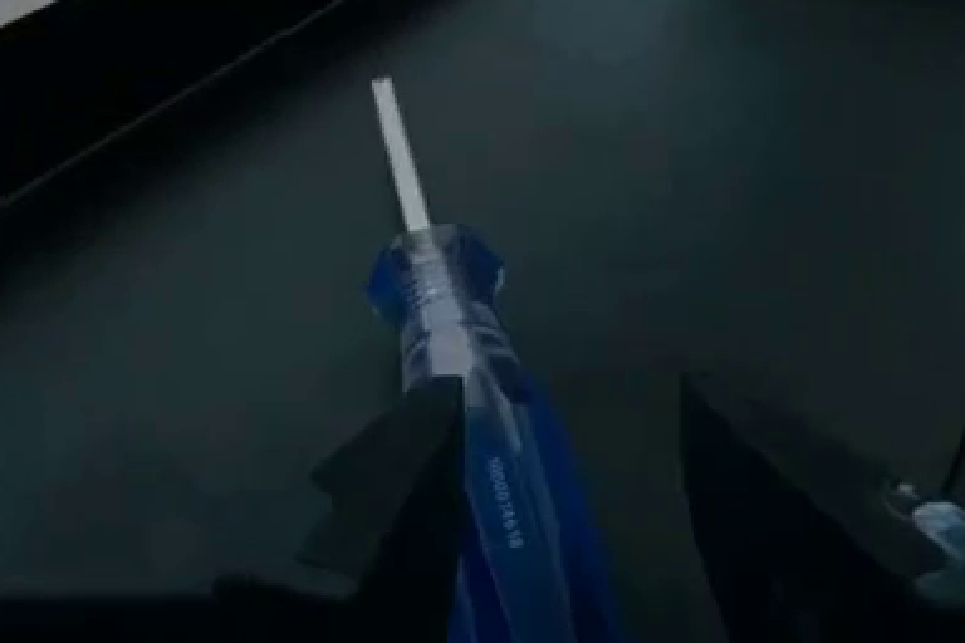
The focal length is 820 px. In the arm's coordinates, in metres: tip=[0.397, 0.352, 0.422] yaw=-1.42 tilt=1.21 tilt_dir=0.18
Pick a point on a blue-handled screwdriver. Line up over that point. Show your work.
Blue-handled screwdriver: pixel (466, 352)
Spot straight below the gripper: (568, 448)
Error right in the picture ≈ -0.015 m
Error up in the picture ≈ 0.020 m
Picture right, in the arm's axes = (cos(yaw), sin(yaw)) = (cos(-1.42), sin(-1.42)) = (0.150, -0.989)
Picture up, in the arm's axes = (-sin(yaw), cos(yaw)) = (0.989, 0.150)
Move = error right · picture right + error up · picture up = -0.015 · (0.150, -0.989) + 0.020 · (0.989, 0.150) = (0.018, 0.018) m
Goal = tip + move = (0.397, 0.352) + (0.018, 0.018) = (0.415, 0.370) m
Distance to move = √(0.018² + 0.018²) = 0.025 m
Lined up before moving (within 0.02 m)? 0.025 ≥ 0.02, so no
